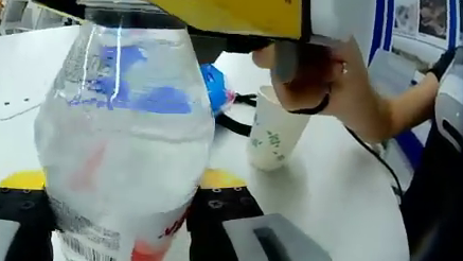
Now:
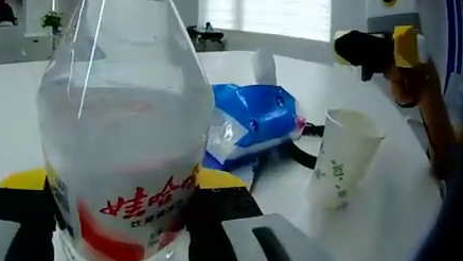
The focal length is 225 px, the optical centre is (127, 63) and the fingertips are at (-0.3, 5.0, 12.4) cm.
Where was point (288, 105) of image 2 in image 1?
[217, 80]
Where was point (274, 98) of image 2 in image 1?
[206, 75]
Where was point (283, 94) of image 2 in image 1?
[212, 70]
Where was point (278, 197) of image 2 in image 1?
[223, 165]
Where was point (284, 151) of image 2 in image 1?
[217, 121]
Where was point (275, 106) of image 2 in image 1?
[208, 83]
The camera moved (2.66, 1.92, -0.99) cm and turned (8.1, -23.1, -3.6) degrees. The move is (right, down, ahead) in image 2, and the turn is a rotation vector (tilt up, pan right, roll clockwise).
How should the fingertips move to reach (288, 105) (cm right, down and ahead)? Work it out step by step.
Match in image 1: (217, 80)
Lens distortion: too large to triangulate
Depth ≈ 22.2 cm
Right of the camera ≈ 19.9 cm
Down from the camera ≈ 5.2 cm
Offset = (right, down, depth) − fingertips = (19.9, 5.2, 22.2) − (-0.3, 5.0, 12.4) = (20.2, 0.2, 9.8) cm
Is that point where the fingertips would close? no
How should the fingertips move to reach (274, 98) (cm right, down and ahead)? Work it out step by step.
Match in image 1: (206, 75)
Lens distortion: too large to triangulate
Depth ≈ 22.6 cm
Right of the camera ≈ 17.8 cm
Down from the camera ≈ 4.1 cm
Offset = (right, down, depth) − fingertips = (17.8, 4.1, 22.6) − (-0.3, 5.0, 12.4) = (18.1, -0.9, 10.2) cm
Is that point where the fingertips would close? no
